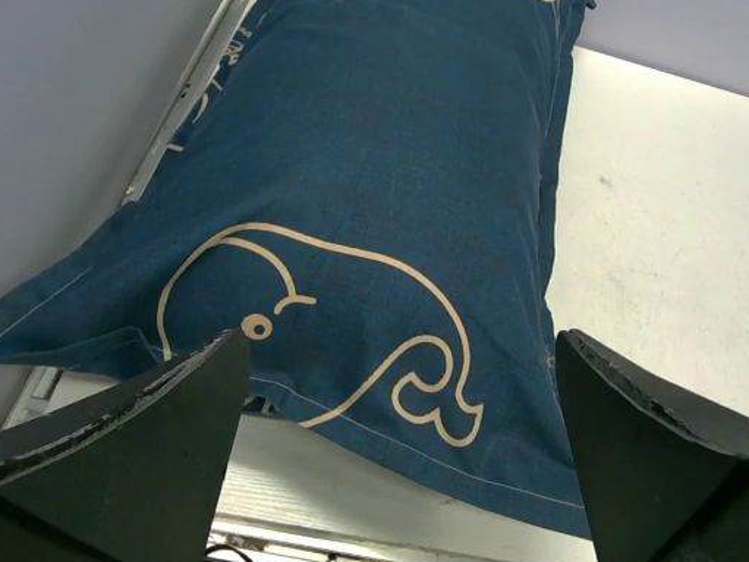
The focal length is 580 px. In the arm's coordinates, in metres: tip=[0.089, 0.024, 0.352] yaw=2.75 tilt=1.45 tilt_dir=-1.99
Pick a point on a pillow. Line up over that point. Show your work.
Pillow: pixel (349, 210)
Where the gripper would land: (316, 529)
Error right in the picture ≈ -0.009 m (measured in the arm's xy plane; from this camera angle, the point appears right of the landing spot)
Error up in the picture ≈ 0.162 m
Picture right, in the arm's axes = (cos(yaw), sin(yaw)) = (cos(2.75), sin(2.75)) = (-0.924, 0.382)
Picture up, in the arm's axes = (-sin(yaw), cos(yaw)) = (-0.382, -0.924)
Move = error right * picture right + error up * picture up = -0.009 * (-0.924, 0.382) + 0.162 * (-0.382, -0.924) = (-0.054, -0.153) m
Goal = tip + move = (0.089, 0.024) + (-0.054, -0.153) = (0.035, -0.129) m
Distance to move = sqrt((-0.054)^2 + (-0.153)^2) = 0.162 m
Already lined up (within 0.02 m)? 0.162 >= 0.02, so no
